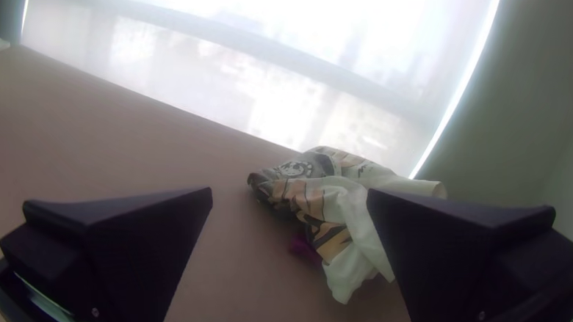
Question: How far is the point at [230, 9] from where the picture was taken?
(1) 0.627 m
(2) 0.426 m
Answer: 1

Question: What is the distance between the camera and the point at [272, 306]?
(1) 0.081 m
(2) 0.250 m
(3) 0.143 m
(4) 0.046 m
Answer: 2

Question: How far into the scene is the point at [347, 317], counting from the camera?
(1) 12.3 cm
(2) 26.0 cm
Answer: 2

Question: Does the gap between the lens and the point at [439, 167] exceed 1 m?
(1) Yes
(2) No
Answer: 2

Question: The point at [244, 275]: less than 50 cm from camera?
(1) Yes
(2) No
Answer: 1

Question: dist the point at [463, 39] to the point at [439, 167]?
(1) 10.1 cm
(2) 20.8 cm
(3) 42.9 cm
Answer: 3

